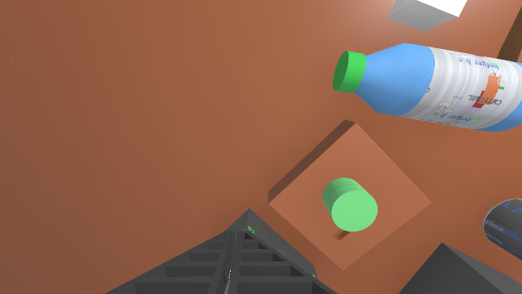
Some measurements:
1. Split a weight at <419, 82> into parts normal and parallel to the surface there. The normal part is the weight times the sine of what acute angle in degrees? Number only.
84
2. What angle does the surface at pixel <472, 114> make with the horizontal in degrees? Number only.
40
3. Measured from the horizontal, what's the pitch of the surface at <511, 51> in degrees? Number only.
90
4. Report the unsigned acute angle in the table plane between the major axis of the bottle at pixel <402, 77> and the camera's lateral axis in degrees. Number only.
10
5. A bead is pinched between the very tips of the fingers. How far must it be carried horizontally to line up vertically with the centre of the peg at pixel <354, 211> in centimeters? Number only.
8.7
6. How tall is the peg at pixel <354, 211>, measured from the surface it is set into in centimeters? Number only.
2.7
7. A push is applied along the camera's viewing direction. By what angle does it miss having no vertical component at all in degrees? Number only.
77
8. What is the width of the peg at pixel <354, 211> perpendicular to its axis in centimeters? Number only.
3.6
